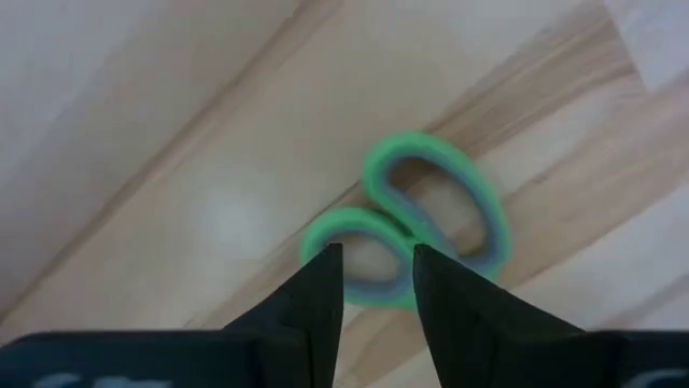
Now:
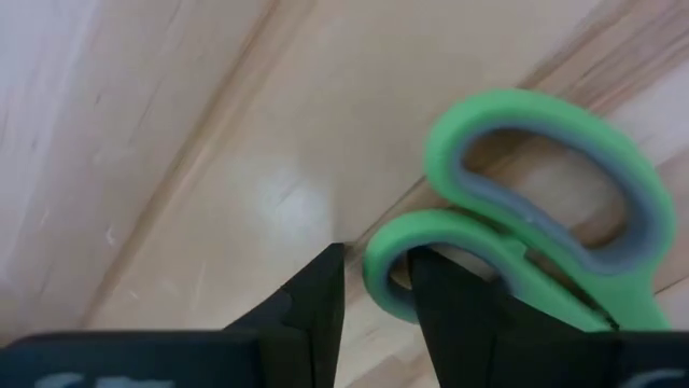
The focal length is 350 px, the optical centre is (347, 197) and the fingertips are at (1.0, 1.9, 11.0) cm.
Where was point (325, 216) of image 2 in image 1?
[272, 209]
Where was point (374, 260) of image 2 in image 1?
[309, 239]
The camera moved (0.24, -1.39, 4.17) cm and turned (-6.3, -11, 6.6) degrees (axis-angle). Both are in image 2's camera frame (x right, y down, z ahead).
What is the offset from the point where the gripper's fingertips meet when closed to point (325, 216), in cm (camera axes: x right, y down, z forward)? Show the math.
Same point in image 1: (272, 209)
Lens distortion: small
With the camera's turn undone = (272, 209) rotated by (6.3, 11, -6.6) degrees = (340, 175)
Disparity in y = 175 - 216 = -41 px
Pixels from centre = 175 - 197 = -22 px
Depth = (focal length * move down - pixels from centre * move ahead) / disparity = (350 * (-1.39) - (-22) * 4.17) / (-41) = (-486.5 - (-91.74)) / (-41) = -394.76 / (-41) = 9.6 cm
Right of the camera = (x - centre x) * depth / focal length = (325 - 347) * 9.6 / 350 = -0.6 cm
Down from the camera = (y - centre y) * depth / focal length = (216 - 197) * 9.6 / 350 = 0.5 cm
From the fingertips = (right, down, depth) - fingertips = (-0.6, 0.5, 9.6) - (1.0, 1.9, 11.0) = (-1.6, -1.4, -1.4) cm
If I closed now, would that point be between the fingertips? maybe
